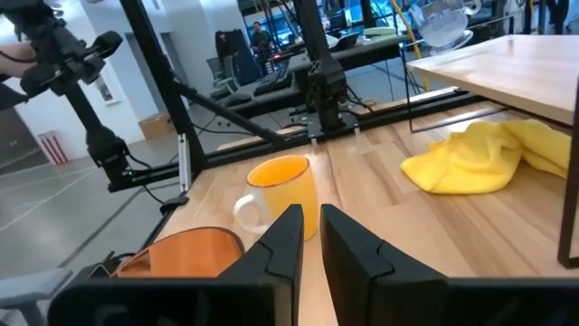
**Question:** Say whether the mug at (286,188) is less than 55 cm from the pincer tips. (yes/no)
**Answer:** yes

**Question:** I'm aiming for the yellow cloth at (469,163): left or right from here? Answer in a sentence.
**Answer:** To reach the yellow cloth at (469,163), the hand has to go right.

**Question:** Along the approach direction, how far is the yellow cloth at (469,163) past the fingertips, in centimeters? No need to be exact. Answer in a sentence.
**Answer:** The gripper's remaining advance to be level with the yellow cloth at (469,163) is 31 cm.

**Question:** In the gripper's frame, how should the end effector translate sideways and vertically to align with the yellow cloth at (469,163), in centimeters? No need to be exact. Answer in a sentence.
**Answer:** Aligning the claw with the yellow cloth at (469,163) in the gripper frame takes 26 cm right and 10 cm down.

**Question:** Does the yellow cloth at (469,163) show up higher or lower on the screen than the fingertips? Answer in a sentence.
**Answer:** In the shot, the yellow cloth at (469,163) appears higher than the fingertips.

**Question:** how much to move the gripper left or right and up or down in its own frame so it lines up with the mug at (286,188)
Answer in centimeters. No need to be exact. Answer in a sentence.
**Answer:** To line the gripper up with the mug at (286,188) in its own frame, it should move 1 cm left and 10 cm down.

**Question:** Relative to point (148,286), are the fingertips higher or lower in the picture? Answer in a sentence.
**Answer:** In the picture, the fingertips appear higher than point (148,286).

